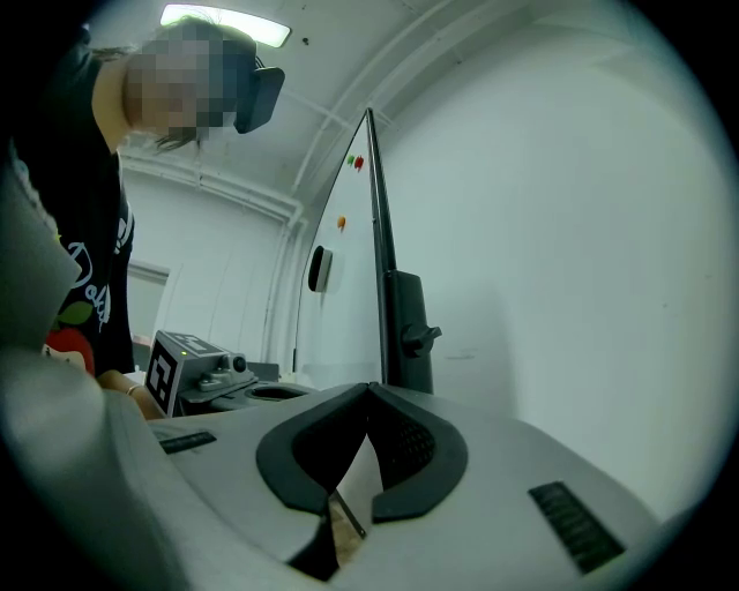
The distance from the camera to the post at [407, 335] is 12.1 cm.
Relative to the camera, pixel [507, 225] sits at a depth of 48.0 cm.
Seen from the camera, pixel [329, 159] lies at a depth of 163.3 cm.
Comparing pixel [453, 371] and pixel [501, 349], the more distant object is pixel [453, 371].
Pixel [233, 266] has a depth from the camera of 150.8 cm.
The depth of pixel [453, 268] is 60.7 cm.
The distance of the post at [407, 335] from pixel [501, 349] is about 47.1 cm.
